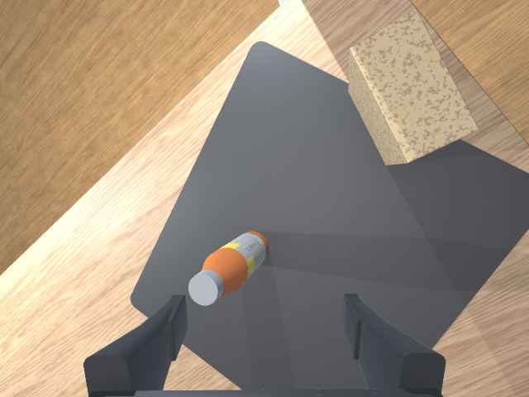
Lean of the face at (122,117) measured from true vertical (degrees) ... 90
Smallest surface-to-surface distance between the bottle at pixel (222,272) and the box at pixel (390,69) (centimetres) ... 18.4
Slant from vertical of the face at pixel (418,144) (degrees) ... 90
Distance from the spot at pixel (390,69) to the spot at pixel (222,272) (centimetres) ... 23.0
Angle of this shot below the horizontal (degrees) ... 74
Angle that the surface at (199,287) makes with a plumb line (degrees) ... 90
